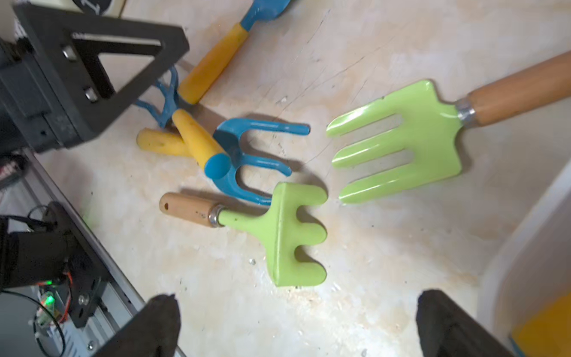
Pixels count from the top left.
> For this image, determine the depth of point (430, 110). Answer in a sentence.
Point (430, 110) sits about 0.20 meters away.
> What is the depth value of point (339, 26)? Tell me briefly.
Depth: 0.25 meters.
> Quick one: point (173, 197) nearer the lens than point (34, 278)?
Yes.
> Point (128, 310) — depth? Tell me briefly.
Depth: 0.34 meters.
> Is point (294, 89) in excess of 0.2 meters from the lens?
Yes.
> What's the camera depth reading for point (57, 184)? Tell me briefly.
0.49 meters, roughly.
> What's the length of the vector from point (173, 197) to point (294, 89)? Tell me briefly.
About 0.16 meters, straight-line.
